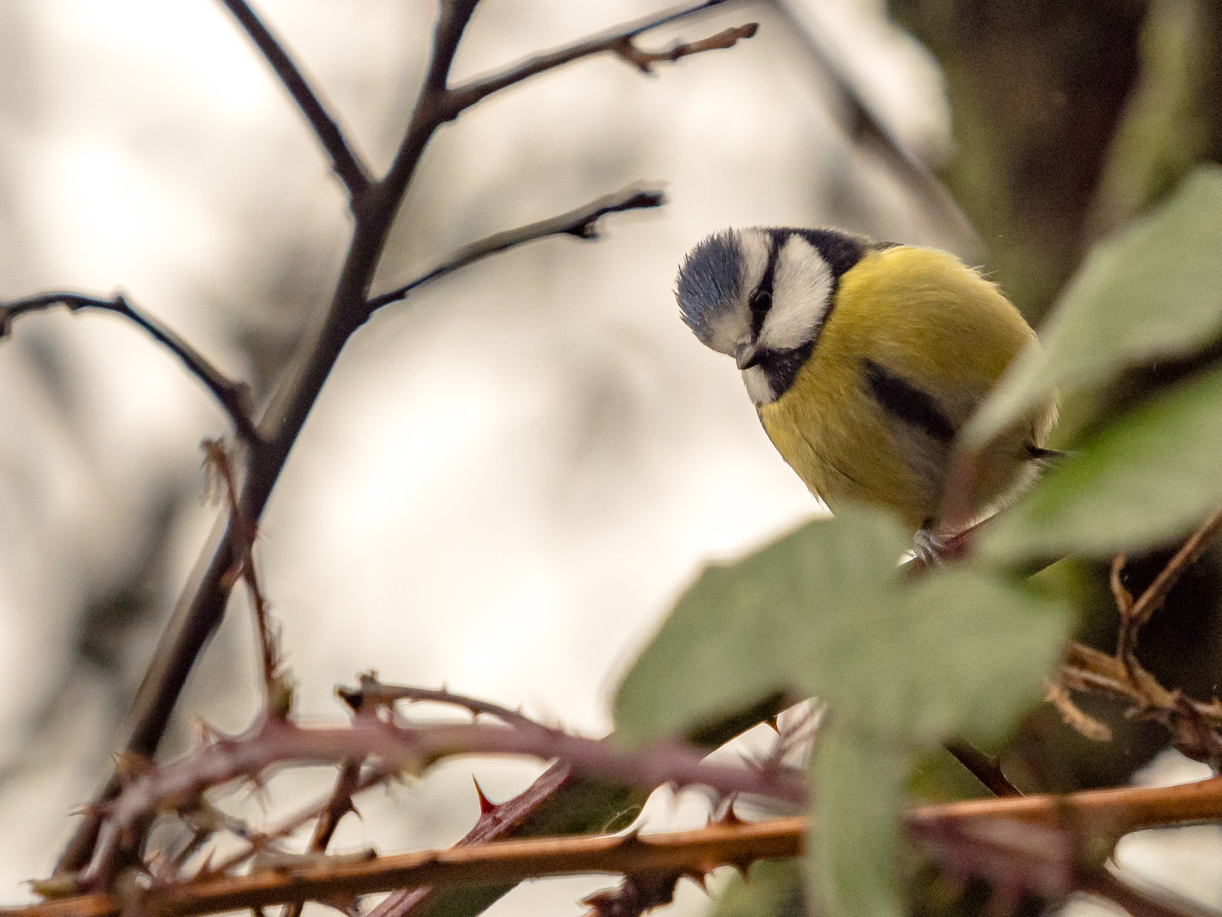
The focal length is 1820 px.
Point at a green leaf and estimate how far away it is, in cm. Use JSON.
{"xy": [749, 630], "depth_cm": 30.5}
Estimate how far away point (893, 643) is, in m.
0.301
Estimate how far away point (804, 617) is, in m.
0.304
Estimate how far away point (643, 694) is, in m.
0.304
